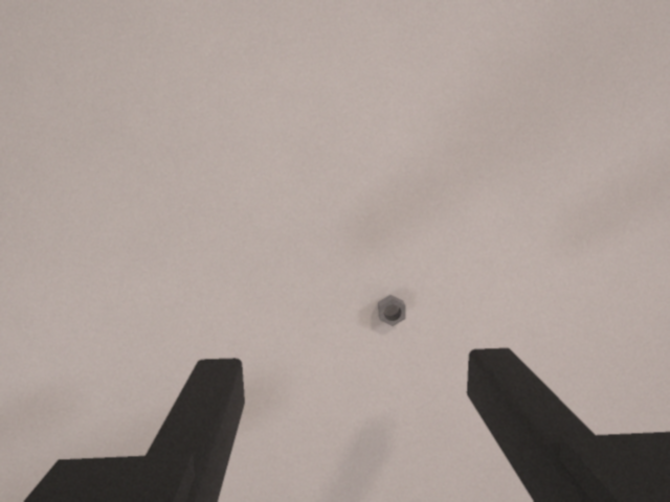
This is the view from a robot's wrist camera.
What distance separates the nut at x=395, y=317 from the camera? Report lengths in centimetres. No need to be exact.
17 centimetres.

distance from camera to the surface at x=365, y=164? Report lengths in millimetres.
156 millimetres.

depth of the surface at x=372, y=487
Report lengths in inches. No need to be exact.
8 inches.

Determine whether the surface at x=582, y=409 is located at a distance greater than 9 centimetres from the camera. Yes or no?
Yes.

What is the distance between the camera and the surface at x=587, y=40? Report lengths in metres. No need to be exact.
0.15 metres.

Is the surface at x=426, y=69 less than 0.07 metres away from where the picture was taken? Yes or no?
No.

